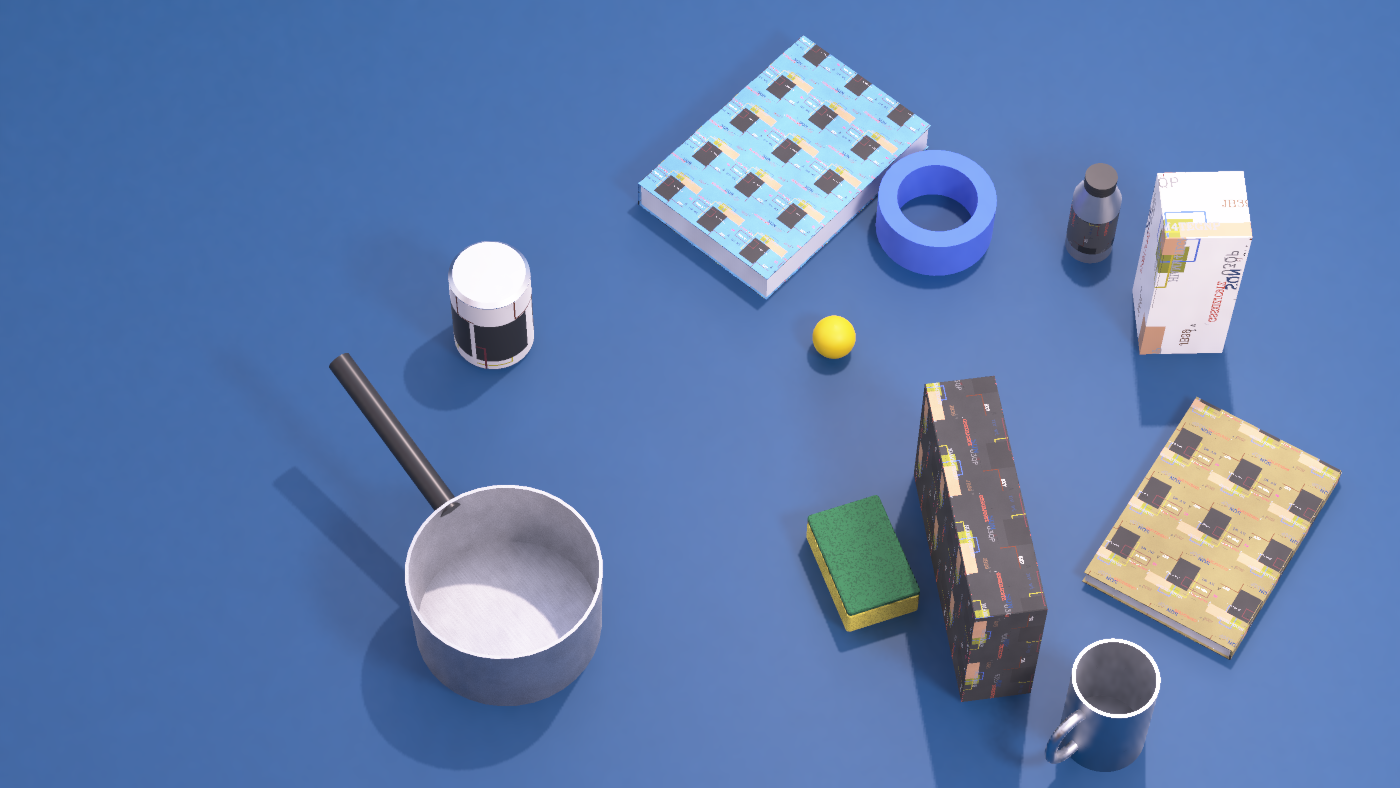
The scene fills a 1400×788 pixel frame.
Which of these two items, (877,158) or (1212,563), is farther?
(877,158)

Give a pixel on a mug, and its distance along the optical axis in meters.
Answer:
(1106,707), 2.893 meters

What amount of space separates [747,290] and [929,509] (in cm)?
30.9

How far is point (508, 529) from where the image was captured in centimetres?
295.8

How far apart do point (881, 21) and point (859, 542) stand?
611mm

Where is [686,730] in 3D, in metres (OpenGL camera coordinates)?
(-0.012, -0.291, -2.883)

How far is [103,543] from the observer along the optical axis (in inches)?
117.17

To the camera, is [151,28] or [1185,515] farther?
[151,28]

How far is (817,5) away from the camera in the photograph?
10.830ft

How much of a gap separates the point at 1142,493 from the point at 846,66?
0.530 meters

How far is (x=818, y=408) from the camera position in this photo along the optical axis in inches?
120.30

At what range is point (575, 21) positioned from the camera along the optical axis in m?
3.288

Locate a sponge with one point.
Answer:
(862, 563)

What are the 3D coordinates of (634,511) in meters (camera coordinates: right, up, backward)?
(-0.059, -0.106, -2.997)

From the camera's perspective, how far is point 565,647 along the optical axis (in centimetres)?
283.8

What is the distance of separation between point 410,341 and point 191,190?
27.5 centimetres

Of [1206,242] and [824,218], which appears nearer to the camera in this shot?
[1206,242]

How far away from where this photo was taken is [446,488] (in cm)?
290.0

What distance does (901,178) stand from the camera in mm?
3133
